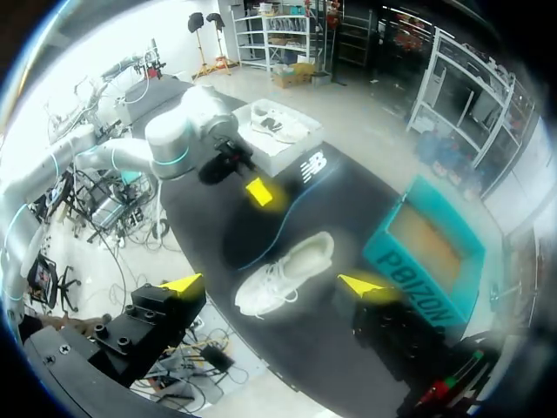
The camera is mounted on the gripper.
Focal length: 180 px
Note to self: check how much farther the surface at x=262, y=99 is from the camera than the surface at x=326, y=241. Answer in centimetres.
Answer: 39.9 cm.
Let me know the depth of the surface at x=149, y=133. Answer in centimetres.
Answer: 29.1 cm.
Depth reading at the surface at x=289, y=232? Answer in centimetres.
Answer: 54.0 cm.
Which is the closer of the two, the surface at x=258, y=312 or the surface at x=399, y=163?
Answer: The surface at x=258, y=312.
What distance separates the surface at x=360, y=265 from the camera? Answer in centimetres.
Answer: 47.0 cm.
